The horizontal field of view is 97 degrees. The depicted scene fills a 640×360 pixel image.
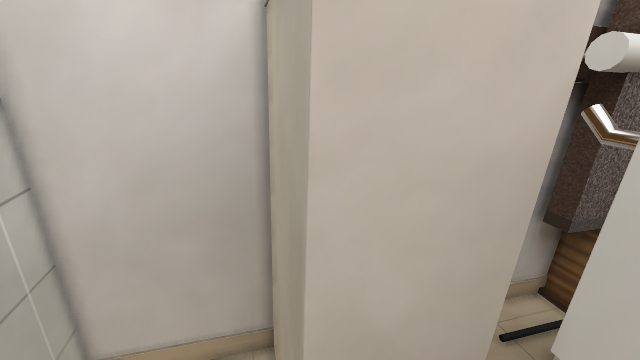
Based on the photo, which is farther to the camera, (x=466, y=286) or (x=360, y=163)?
(x=466, y=286)

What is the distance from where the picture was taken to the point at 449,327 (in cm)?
48.3

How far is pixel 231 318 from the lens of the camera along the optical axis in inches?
34.70

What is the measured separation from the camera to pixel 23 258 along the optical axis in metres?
0.595

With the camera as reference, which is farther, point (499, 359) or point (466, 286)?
point (499, 359)

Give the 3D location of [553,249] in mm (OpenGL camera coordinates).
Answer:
(976, -291, -1194)

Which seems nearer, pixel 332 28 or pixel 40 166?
pixel 332 28

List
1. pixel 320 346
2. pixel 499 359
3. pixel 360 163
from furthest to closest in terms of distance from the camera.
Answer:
pixel 499 359
pixel 320 346
pixel 360 163

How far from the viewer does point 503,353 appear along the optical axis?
0.965 metres

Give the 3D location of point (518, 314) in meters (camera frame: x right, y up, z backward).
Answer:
(0.787, -0.533, -1.132)

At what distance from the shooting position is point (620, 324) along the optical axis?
0.401m

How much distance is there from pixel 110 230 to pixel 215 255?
0.257m

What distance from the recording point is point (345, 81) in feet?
0.973

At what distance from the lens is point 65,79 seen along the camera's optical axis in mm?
577

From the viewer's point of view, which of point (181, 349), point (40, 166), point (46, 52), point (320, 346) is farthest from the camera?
point (181, 349)

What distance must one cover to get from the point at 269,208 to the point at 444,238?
1.629ft

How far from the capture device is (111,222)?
693mm

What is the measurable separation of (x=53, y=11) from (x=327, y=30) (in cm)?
59.9

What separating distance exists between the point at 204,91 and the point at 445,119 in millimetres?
532

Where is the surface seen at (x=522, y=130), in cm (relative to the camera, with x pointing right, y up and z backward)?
(27.0, 6.6, -38.1)

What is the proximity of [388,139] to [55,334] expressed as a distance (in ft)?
2.924

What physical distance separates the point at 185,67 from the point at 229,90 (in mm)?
100

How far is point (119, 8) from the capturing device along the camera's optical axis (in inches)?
22.13
